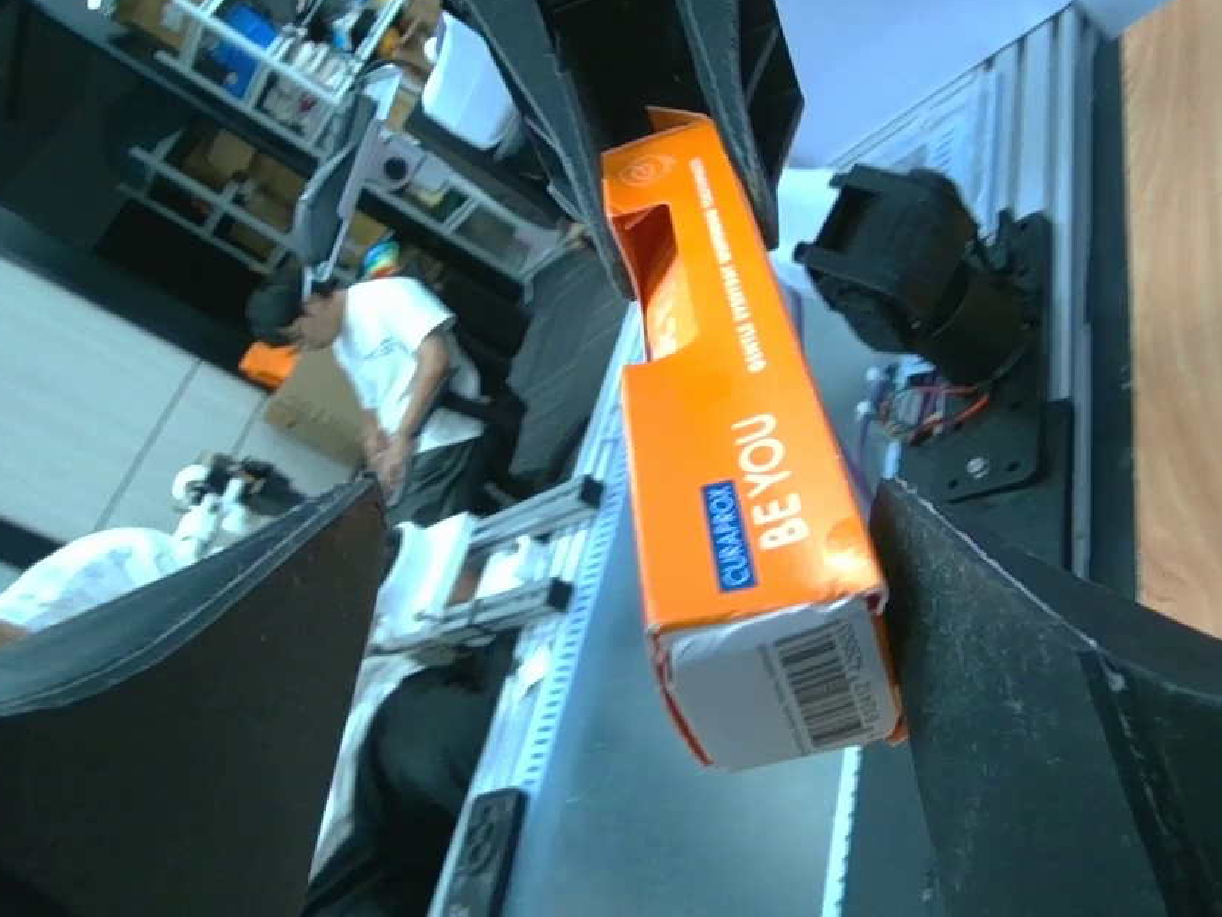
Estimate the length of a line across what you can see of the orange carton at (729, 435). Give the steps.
Actual size ≈ 3.1 cm
Opposite edges: (628, 448), (828, 423)
Apparent size = √((828 − 628)² + (448 − 423)²) = 202 px
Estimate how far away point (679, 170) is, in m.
0.224
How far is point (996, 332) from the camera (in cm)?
54.2
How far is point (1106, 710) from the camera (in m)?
0.072
